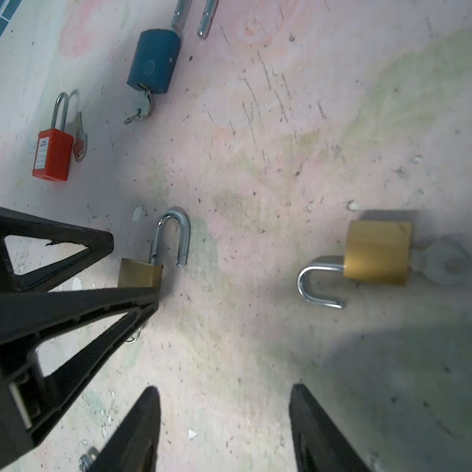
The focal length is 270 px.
[request] Going to the small brass padlock at column 376, row 251 after the red padlock at column 53, row 153, would the gripper head right or left?
[reply] right
[request] I want a half-size crop that excludes the red padlock at column 53, row 153. Which half do I discard, right or left?
[reply] left
[request] To slide the small brass padlock at column 376, row 251 toward the centre of the photo, which side of it should you push on, left or right?
[reply] right
